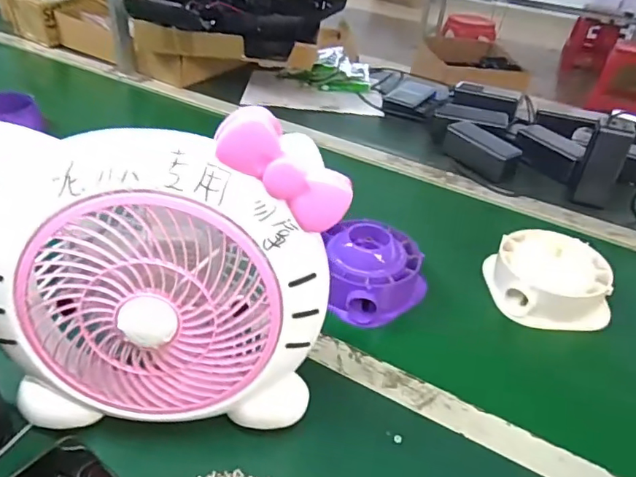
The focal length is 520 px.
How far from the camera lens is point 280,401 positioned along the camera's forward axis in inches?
17.25

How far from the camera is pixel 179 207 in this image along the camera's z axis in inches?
13.86

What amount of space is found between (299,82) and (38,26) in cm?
60.3

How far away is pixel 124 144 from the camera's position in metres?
0.342

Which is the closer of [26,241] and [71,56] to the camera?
[26,241]

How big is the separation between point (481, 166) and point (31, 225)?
711 millimetres

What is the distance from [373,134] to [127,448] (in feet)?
2.573

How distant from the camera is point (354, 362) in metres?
0.529

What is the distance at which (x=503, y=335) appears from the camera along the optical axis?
2.088ft

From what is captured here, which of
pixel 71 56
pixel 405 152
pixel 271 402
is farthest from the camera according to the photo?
pixel 71 56

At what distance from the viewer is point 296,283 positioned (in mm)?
385

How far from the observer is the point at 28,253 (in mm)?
362

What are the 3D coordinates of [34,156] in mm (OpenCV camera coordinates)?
(-185, -54, 340)

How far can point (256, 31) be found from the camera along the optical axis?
3.247 feet

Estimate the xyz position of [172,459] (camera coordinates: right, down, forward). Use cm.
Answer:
(-12.1, 18.4, 43.8)

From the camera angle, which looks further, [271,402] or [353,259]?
[353,259]

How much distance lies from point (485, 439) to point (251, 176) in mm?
315

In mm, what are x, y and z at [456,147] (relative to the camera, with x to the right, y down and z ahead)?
(240, -157, 899)

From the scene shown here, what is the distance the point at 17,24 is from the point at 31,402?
3.502ft

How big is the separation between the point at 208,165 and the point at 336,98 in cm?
77.1

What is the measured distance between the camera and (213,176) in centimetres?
34.9

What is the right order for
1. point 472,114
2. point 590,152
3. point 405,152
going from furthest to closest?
1. point 405,152
2. point 472,114
3. point 590,152

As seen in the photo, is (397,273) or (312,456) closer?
(312,456)
